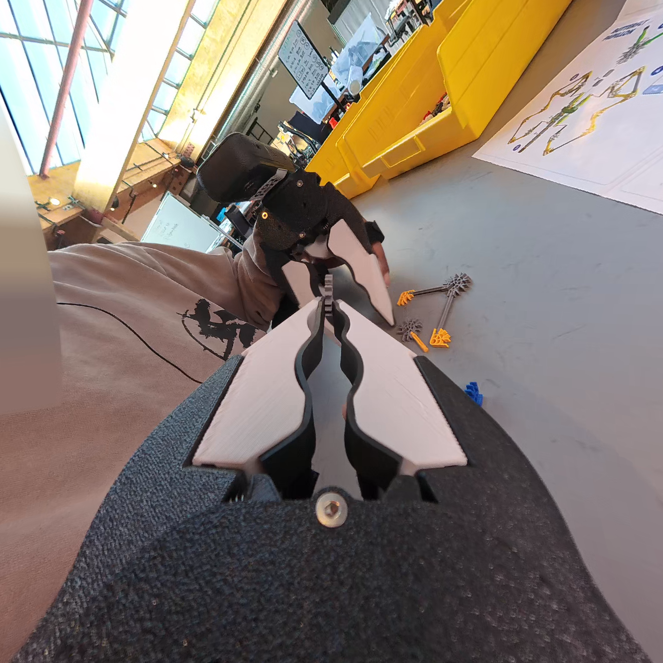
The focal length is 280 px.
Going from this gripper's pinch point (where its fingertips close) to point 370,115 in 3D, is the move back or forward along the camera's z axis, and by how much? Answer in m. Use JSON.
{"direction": "forward", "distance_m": 0.309}

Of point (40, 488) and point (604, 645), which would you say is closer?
point (604, 645)

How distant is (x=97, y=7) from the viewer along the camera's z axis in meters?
4.522

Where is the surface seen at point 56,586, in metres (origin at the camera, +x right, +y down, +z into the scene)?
(-0.165, 0.153, 0.167)

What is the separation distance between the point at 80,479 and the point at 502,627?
10.26 inches

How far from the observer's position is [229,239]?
3045mm

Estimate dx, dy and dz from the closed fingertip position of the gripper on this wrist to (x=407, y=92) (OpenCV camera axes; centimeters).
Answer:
(13.1, -39.6, 32.4)

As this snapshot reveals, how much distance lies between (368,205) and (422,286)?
0.998 feet

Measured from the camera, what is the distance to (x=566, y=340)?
14.3 cm

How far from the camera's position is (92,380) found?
0.241m

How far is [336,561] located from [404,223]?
36.8cm

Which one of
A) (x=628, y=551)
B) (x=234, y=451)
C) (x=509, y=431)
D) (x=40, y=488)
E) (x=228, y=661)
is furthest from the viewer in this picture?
(x=40, y=488)

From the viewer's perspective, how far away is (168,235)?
10.047ft

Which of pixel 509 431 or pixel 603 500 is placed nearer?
pixel 603 500

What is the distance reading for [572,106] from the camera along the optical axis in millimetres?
238

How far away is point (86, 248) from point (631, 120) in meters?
0.546

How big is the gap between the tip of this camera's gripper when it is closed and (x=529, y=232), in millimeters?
159

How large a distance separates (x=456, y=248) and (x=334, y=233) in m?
0.110

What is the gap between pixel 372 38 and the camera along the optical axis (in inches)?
84.42

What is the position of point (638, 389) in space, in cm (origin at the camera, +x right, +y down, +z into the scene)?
(12.5, 2.4, 11.3)

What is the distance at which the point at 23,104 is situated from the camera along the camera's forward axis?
404.0cm

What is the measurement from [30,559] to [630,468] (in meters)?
0.309

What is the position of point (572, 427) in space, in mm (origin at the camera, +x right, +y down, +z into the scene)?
(106, 42, 122)

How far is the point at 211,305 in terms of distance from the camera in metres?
0.391

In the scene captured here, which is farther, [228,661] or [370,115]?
[370,115]

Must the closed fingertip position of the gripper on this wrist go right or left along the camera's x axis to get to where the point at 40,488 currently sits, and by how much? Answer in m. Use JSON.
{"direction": "left", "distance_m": 0.192}

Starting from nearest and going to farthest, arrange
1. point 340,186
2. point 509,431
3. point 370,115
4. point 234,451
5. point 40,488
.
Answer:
1. point 234,451
2. point 509,431
3. point 40,488
4. point 370,115
5. point 340,186
